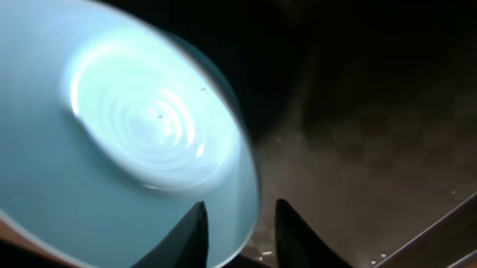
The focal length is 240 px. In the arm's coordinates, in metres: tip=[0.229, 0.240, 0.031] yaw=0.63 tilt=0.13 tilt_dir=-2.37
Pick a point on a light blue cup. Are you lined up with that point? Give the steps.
Light blue cup: pixel (80, 205)
Where the gripper would land: (242, 183)
Error right in the picture ≈ -0.081 m
Error up in the picture ≈ -0.014 m
Picture right, in the arm's axes = (cos(yaw), sin(yaw)) = (cos(0.63), sin(0.63)) = (0.808, 0.589)
Picture up, in the arm's axes = (-sin(yaw), cos(yaw)) = (-0.589, 0.808)
Move = error right * picture right + error up * picture up = -0.081 * (0.808, 0.589) + (-0.014) * (-0.589, 0.808) = (-0.057, -0.059) m
Goal = tip + move = (0.229, 0.240) + (-0.057, -0.059) = (0.172, 0.181) m
Distance to move = sqrt((-0.057)^2 + (-0.059)^2) = 0.082 m
Lined up (within 0.02 m)? 0.082 >= 0.02, so no
